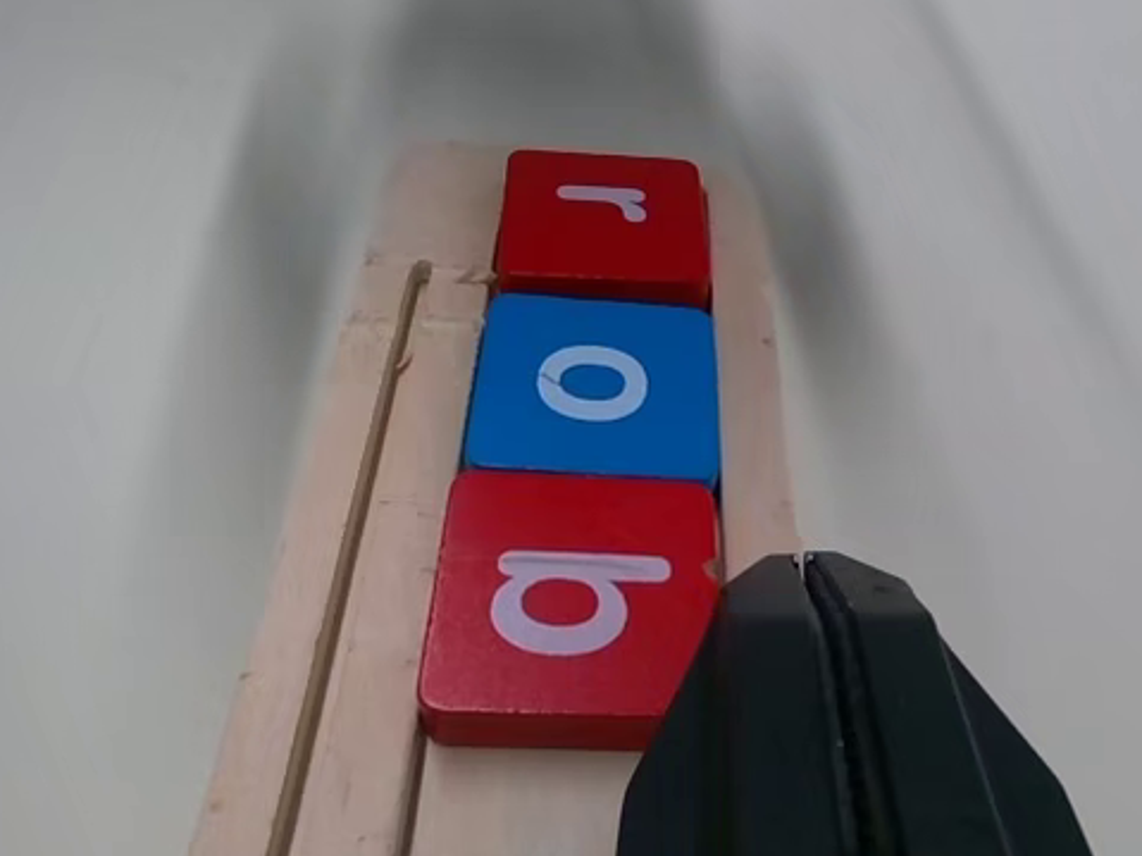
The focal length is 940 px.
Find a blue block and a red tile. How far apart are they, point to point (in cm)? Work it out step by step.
Blue block: pixel (587, 385), depth: about 12.2 cm
Red tile: pixel (575, 587), depth: about 10.3 cm
Difference across the image: about 2.5 cm
Depth difference = 12.2 - 10.3 = 1.9 cm
Total distance = sqrt(difference across the image^2 + depth difference^2) = sqrt(2.5^2 + 1.9^2) = 3.1 cm
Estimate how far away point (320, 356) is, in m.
0.143
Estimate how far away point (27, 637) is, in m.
0.112
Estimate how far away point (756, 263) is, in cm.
15.0
